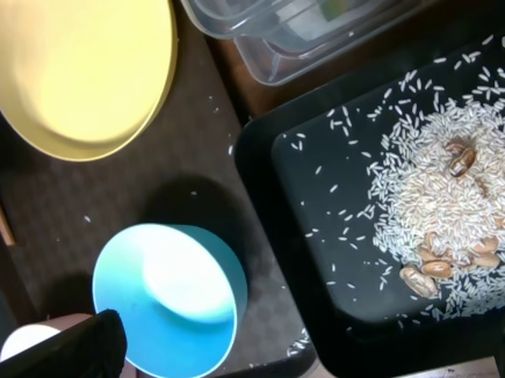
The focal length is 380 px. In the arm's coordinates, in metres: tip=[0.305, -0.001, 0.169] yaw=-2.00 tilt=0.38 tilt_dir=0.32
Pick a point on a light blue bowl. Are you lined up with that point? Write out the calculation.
Light blue bowl: pixel (178, 346)
Where the gripper would land: (373, 220)
Gap right in the picture ≈ -0.152 m
Gap up in the picture ≈ -0.109 m
Picture right, in the arm's axes = (cos(yaw), sin(yaw)) = (cos(-2.00), sin(-2.00)) = (-0.416, -0.909)
Picture up, in the arm's axes = (-sin(yaw), cos(yaw)) = (0.909, -0.416)
Move = gap right × picture right + gap up × picture up = -0.152 × (-0.416, -0.909) + (-0.109) × (0.909, -0.416) = (-0.036, 0.184) m
Goal = tip + move = (0.305, -0.001) + (-0.036, 0.184) = (0.269, 0.183) m
Length of the move = √((-0.036)² + 0.184²) = 0.187 m
Lined up (within 0.02 m)? 0.187 ≥ 0.02, so no
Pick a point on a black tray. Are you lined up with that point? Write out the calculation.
Black tray: pixel (369, 351)
Where the gripper would land: (373, 220)
Gap right in the picture ≈ 0.001 m
Gap up in the picture ≈ -0.098 m
Picture right, in the arm's axes = (cos(yaw), sin(yaw)) = (cos(-2.00), sin(-2.00)) = (-0.416, -0.909)
Picture up, in the arm's axes = (-sin(yaw), cos(yaw)) = (0.909, -0.416)
Move = gap right × picture right + gap up × picture up = 0.001 × (-0.416, -0.909) + (-0.098) × (0.909, -0.416) = (-0.089, 0.040) m
Goal = tip + move = (0.305, -0.001) + (-0.089, 0.040) = (0.216, 0.039) m
Length of the move = √((-0.089)² + 0.040²) = 0.098 m
Lined up (within 0.02 m)? 0.098 ≥ 0.02, so no
